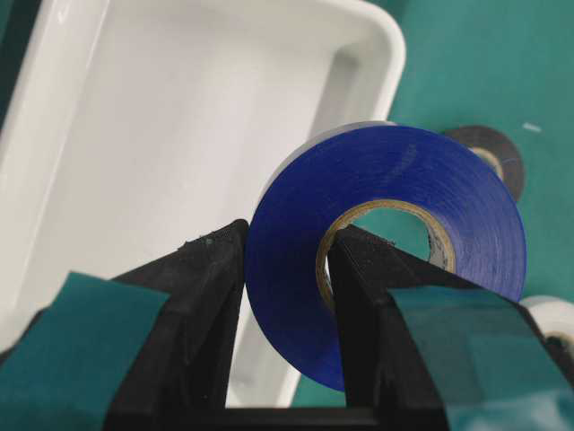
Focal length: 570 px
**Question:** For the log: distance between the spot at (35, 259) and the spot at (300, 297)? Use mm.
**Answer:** 298 mm.

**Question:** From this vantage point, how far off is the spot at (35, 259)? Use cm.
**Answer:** 39.3 cm.

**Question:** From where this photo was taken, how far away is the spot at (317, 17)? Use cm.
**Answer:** 37.4 cm.

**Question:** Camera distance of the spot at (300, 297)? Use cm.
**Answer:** 15.0 cm.

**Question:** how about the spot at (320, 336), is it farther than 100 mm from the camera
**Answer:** Yes.

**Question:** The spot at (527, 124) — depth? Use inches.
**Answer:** 15.6 in.

